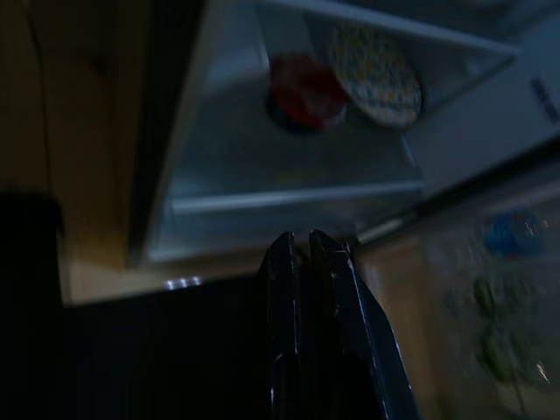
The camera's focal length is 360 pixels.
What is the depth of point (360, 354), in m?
0.063
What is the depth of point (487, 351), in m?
0.427
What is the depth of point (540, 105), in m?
0.447
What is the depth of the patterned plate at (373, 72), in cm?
55.0
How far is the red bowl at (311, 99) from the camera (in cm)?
50.4
